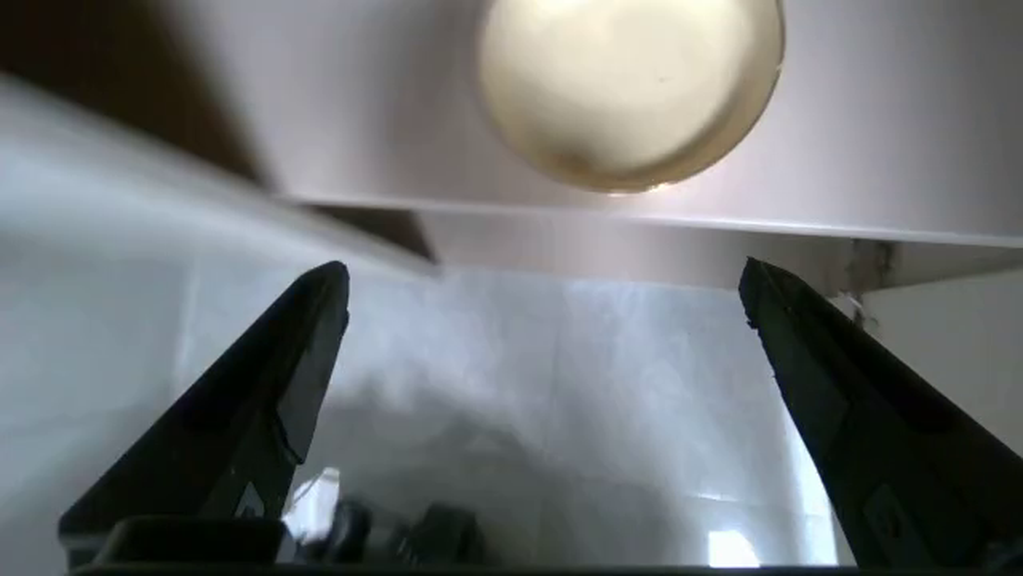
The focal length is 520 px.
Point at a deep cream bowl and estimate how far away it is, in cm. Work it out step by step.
Position in the image: (627, 82)
Opposite edges: (481, 96), (769, 96)
Size in the image = 769 - 481 = 288 px
Physical size: about 14.6 cm
Distance from the camera = focal length * physical size / size in the image = 520 * 14.6 / 288 = 26.4 cm
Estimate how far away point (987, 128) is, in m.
0.23
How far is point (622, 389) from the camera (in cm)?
63.1
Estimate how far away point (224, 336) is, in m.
0.77
